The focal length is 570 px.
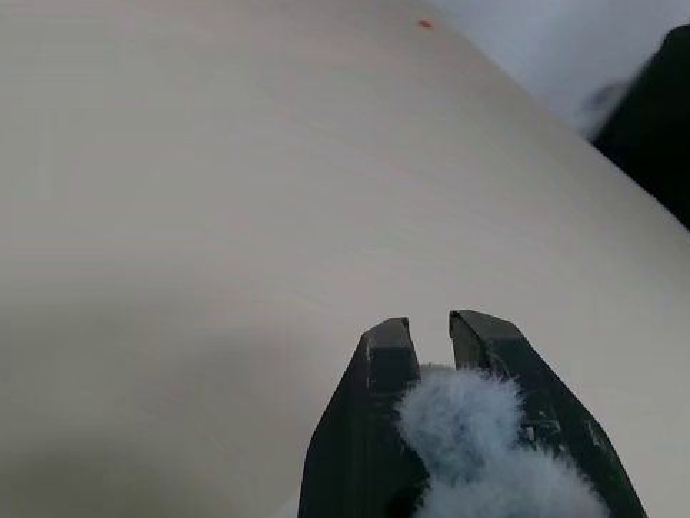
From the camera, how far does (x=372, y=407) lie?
6.8cm

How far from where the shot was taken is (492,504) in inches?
2.34

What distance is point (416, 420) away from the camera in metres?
0.065

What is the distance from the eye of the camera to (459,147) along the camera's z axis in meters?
0.394

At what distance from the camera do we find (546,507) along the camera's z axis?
0.194ft

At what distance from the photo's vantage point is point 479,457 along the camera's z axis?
0.061 meters

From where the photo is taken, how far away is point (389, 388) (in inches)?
2.80

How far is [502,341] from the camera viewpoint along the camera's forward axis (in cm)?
7.9
